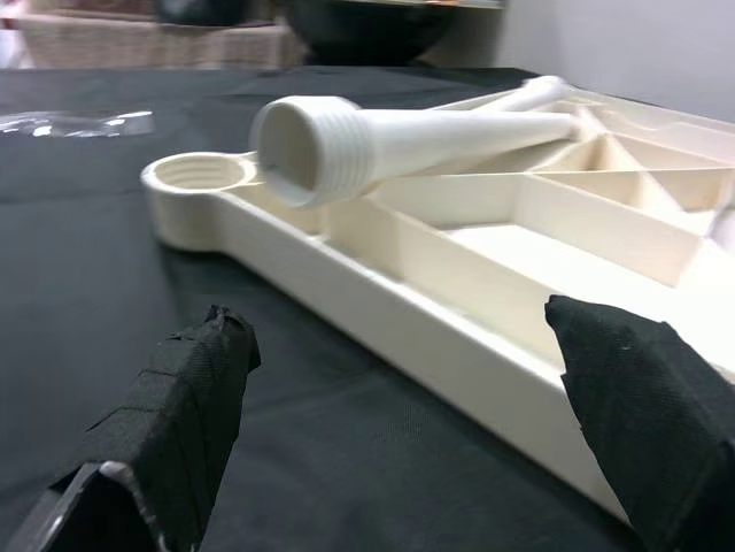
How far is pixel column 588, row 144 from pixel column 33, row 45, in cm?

The distance is about 95.6 cm.

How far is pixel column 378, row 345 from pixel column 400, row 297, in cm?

The distance is about 3.0 cm.

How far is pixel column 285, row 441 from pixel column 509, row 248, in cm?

The distance is about 15.9 cm.

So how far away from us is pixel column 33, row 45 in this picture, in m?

Approximately 0.826 m.

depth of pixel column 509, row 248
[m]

I'd say 0.254 m.

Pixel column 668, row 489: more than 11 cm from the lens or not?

no

